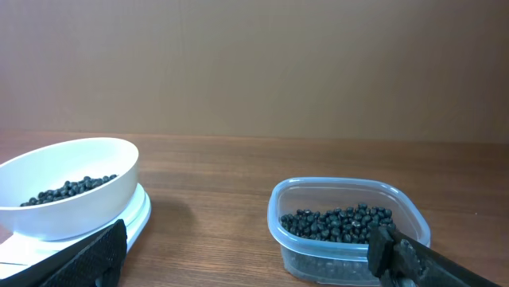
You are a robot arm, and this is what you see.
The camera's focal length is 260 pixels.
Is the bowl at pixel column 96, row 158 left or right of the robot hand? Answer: The answer is left.
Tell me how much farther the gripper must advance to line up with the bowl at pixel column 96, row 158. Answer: Approx. 0.271 meters.
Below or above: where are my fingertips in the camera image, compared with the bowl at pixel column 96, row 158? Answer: The fingertips appear below the bowl at pixel column 96, row 158 in the camera image.
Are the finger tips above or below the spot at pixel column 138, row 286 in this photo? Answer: In the photo, the finger tips are above the spot at pixel column 138, row 286.
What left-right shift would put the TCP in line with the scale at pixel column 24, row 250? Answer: Looks like 0.264 meters left.
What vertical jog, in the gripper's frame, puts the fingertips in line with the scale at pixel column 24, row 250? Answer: Go 0.165 meters down.
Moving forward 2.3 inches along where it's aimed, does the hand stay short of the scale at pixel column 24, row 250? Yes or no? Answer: Yes.
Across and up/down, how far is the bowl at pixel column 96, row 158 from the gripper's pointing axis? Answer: Go 0.238 meters left and 0.112 meters down.
